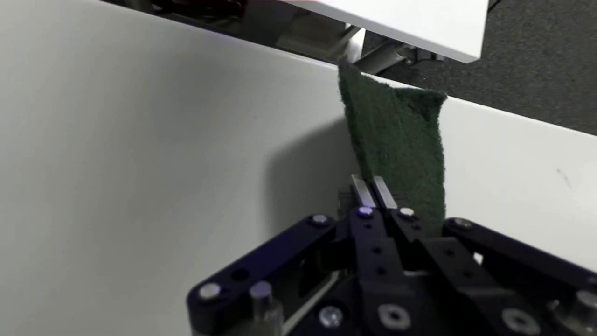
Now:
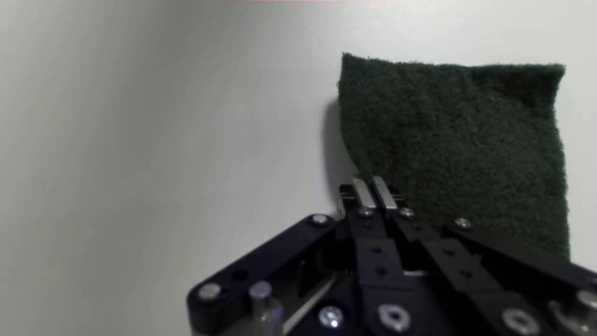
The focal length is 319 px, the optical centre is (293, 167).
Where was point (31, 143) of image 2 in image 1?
[27, 231]
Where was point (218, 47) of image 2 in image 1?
[233, 149]
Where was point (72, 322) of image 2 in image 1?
out of view
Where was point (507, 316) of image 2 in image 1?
on the gripper
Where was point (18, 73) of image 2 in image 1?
[14, 155]
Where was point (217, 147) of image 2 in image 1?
[226, 240]
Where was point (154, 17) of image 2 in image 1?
[173, 114]
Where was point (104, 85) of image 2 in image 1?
[117, 176]
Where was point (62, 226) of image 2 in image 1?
[63, 316]
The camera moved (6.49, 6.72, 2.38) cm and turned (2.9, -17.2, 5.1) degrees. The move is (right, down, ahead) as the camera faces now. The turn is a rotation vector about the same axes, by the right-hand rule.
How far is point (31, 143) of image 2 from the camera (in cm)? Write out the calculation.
In image 1: (27, 231)
Lens distortion: small
Without the rotation = (27, 231) rotated by (-2.9, 17.2, -5.1) degrees = (164, 252)
Parallax in x = 164 - 31 = 133 px
Pixels from centre = 164 - 293 = -129 px
Depth = (focal length · move right - pixels from centre · move ahead) / parallax = (319 · 6.49 - (-129) · 2.38) / 133 = (2070.31 - (-307.02)) / 133 = 2377.33 / 133 = 17.9 cm
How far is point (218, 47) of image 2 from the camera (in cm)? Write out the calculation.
In image 1: (233, 149)
Lens distortion: small
Without the rotation = (233, 149) rotated by (-2.9, 17.2, -5.1) degrees = (329, 166)
Parallax in y = 166 - 47 = 119 px
Pixels from centre = 166 - 167 = -1 px
Depth = (focal length · move down - pixels from centre · move ahead) / parallax = (319 · 6.72 - (-1) · 2.38) / 119 = (2143.68 - (-2.38)) / 119 = 2146.06 / 119 = 18.0 cm
